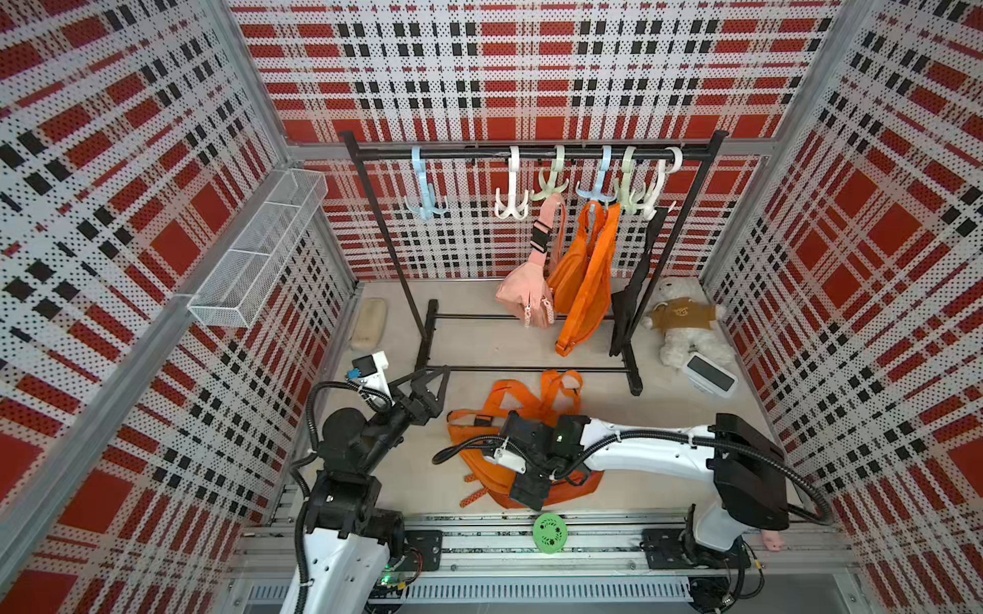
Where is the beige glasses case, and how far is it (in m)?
(370, 321), 1.089 m
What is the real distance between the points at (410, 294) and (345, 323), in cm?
37.1
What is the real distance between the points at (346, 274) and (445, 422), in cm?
62.0
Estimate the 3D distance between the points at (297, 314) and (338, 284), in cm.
27.2
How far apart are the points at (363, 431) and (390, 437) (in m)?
0.087
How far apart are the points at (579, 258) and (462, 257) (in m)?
0.505
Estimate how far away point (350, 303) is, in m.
1.226
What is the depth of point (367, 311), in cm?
110.1
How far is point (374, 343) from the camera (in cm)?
105.2
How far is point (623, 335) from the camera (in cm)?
85.5
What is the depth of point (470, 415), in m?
0.934
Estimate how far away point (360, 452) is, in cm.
53.3
